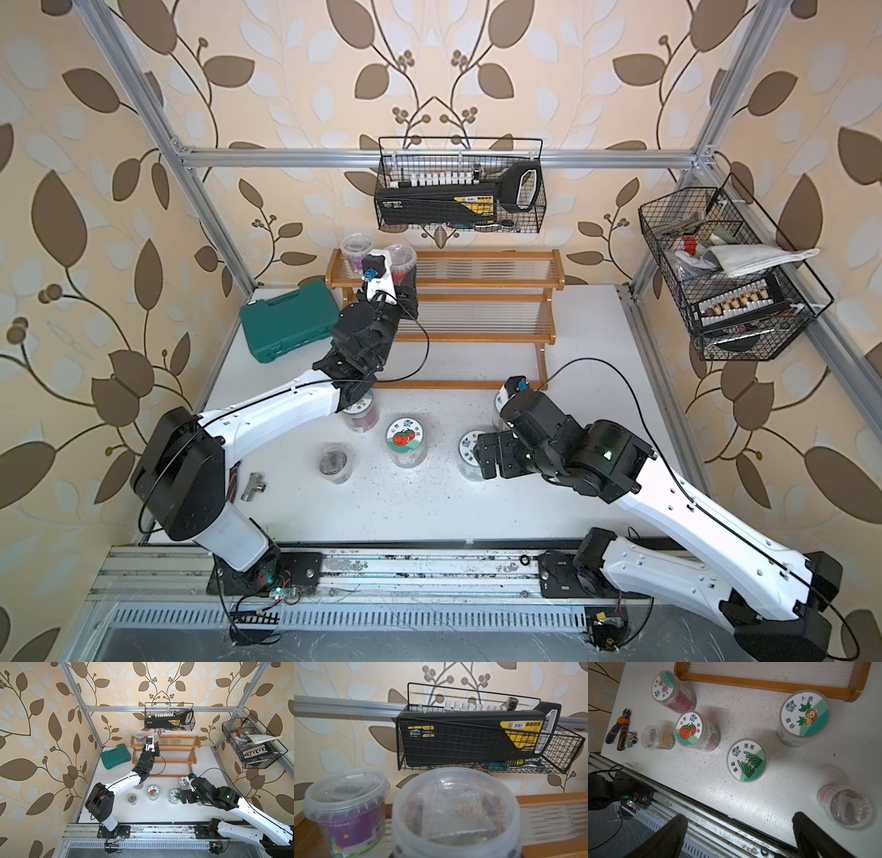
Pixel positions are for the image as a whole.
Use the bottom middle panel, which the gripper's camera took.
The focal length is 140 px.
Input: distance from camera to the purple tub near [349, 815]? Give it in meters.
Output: It's roughly 0.12 m from the lens.
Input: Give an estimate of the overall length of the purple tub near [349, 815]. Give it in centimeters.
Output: I'd say 9 cm.
